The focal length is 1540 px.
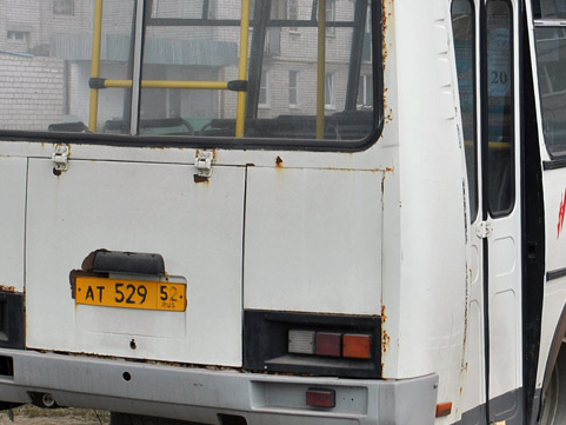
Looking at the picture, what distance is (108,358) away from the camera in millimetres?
6555

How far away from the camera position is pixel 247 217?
6.29m

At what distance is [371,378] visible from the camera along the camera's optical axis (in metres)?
6.07

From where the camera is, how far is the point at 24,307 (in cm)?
676

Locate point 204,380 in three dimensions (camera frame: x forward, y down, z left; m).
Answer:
(6.30, 0.68, 0.32)

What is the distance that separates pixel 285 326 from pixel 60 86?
1476 mm

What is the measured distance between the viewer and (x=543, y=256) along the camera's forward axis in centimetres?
696

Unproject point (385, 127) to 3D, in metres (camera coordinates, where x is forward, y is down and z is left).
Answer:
(6.04, -0.33, -0.40)

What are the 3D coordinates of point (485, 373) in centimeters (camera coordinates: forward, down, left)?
(661, 69, -87)

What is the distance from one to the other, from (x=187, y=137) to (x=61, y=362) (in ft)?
3.62

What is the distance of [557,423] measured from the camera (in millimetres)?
7513

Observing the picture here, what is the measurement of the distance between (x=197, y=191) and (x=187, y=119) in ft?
1.02

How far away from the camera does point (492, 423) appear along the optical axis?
671cm

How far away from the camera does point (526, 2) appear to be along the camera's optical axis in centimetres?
700

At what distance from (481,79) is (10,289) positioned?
2239 mm

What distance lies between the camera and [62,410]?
9.90 meters

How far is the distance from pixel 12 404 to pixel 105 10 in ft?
5.89

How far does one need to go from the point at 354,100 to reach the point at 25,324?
179cm
